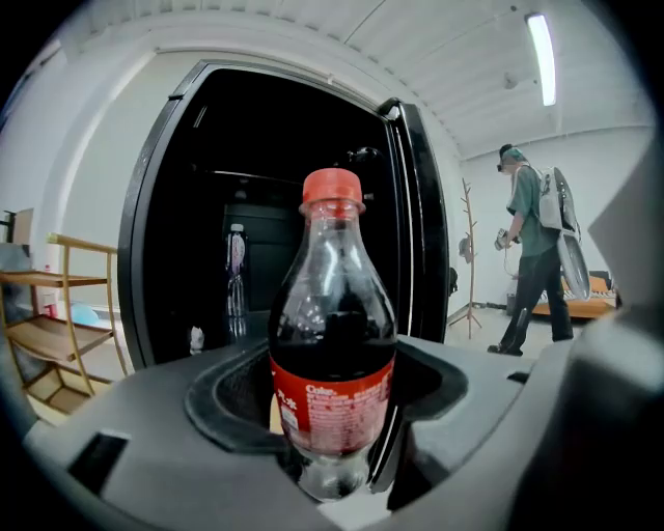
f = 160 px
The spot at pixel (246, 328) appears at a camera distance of 0.35 m.
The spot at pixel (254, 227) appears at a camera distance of 0.40 m.
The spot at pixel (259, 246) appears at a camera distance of 0.41 m.
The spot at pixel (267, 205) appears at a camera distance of 0.42 m.
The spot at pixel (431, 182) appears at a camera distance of 0.20 m.
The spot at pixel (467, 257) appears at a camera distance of 1.37 m.
